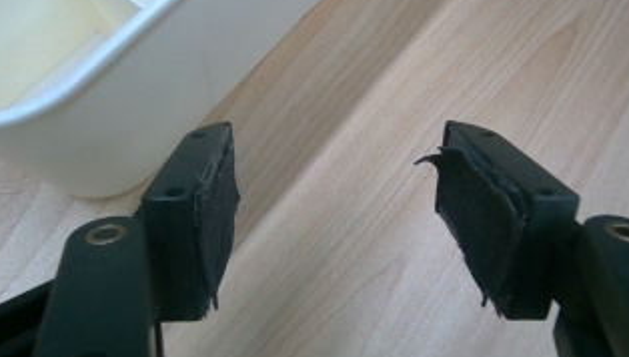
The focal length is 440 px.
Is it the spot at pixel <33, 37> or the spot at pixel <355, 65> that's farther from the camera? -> The spot at pixel <355, 65>.
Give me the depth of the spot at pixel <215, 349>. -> 14.2 centimetres.
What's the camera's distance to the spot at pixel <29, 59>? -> 14.9 centimetres.
